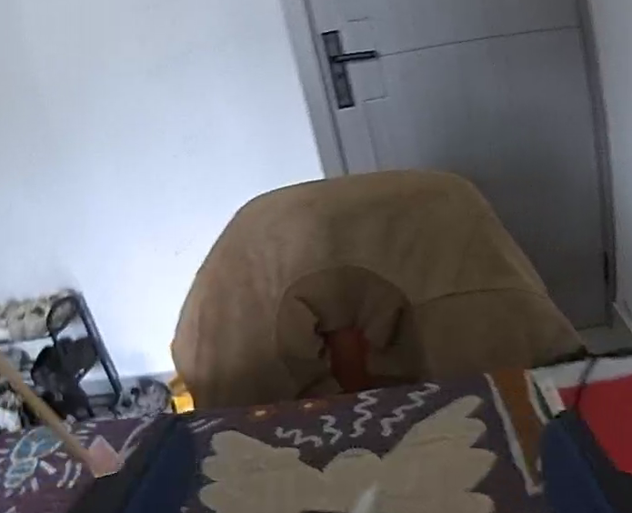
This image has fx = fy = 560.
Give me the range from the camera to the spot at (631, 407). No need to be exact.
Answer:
42 cm
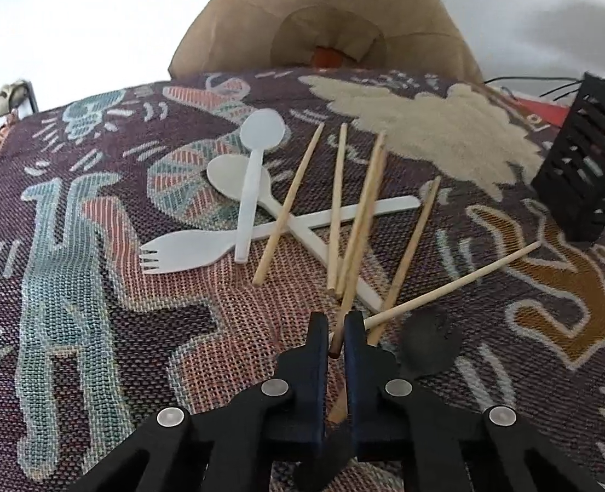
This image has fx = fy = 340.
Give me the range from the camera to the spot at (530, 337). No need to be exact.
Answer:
16 cm
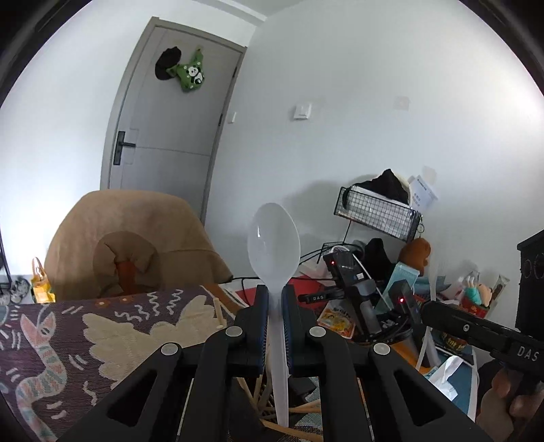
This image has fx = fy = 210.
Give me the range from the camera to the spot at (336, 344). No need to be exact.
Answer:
7 cm
